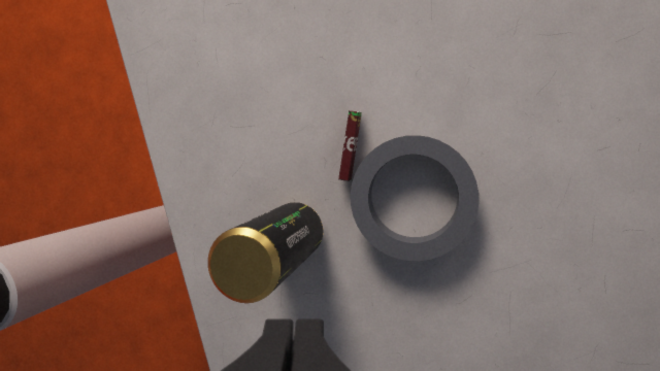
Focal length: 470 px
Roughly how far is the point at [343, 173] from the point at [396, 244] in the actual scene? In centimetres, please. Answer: 8 centimeters
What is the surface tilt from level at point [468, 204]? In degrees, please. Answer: 0 deg
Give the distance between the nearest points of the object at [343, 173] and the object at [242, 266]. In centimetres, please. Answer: 4 centimeters
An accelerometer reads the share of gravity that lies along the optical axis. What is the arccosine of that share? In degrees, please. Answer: 14 deg
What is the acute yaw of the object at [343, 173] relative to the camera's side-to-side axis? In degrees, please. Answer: 81 deg
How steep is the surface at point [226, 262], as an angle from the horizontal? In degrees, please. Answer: 0 deg
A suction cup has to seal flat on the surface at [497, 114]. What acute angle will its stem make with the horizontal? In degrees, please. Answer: 90 deg
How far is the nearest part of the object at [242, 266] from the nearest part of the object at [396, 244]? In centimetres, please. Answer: 3 centimeters
